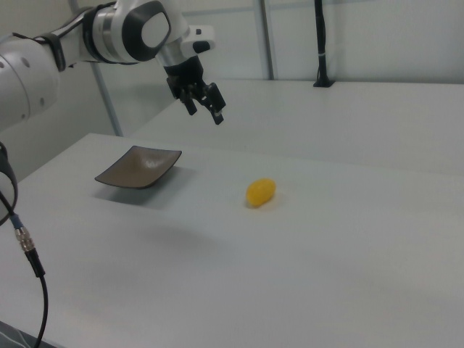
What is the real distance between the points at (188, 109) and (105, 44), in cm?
29.9
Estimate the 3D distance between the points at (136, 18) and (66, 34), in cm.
13.4
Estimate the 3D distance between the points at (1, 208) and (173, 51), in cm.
46.0
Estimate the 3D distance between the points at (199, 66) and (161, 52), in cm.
9.3
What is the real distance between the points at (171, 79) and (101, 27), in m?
0.191
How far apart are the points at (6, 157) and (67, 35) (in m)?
0.309
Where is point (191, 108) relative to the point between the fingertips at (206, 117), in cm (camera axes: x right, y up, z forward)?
-3.8, 2.2, 1.6
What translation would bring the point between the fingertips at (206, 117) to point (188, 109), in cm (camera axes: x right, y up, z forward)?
-4.3, 1.9, 1.2
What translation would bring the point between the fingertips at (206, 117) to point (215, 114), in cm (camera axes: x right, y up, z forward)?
2.2, -0.2, -5.4
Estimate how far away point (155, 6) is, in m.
0.774
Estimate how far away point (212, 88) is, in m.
0.912
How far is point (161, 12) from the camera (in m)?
0.776
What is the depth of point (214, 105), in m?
0.926
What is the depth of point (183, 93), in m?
0.966
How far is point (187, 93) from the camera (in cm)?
97.4
